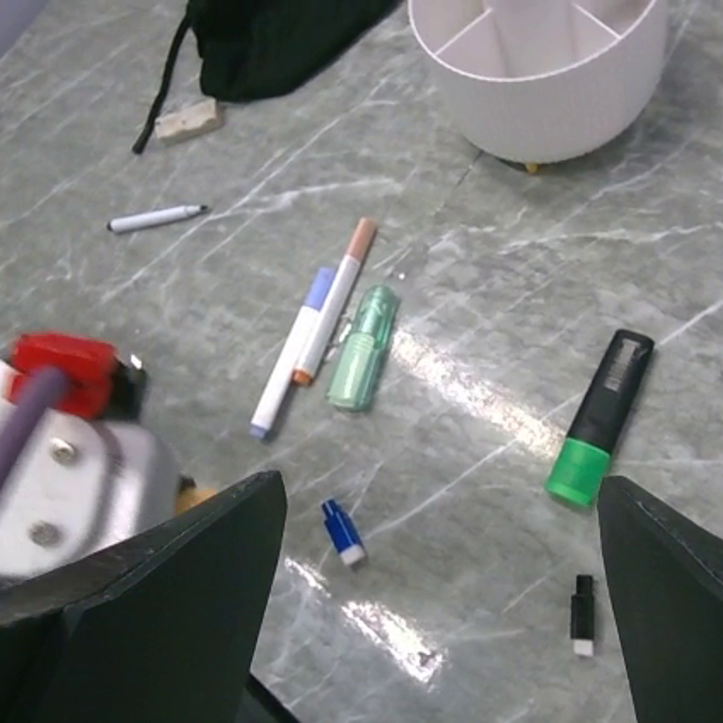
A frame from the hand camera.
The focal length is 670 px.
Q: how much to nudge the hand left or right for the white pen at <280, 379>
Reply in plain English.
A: It comes to 11.5 centimeters left.
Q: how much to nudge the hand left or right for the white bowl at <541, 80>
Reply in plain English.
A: It comes to 4.6 centimeters right.
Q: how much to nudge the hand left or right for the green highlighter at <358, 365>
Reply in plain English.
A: It comes to 6.1 centimeters left.
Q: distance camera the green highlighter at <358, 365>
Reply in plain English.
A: I'd estimate 42.4 centimeters.
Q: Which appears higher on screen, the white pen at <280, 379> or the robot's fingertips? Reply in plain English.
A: In the camera image, the white pen at <280, 379> appears higher than the robot's fingertips.
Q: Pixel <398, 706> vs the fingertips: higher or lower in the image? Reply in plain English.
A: Pixel <398, 706> is lower in the image.
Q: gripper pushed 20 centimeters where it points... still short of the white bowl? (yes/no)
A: yes
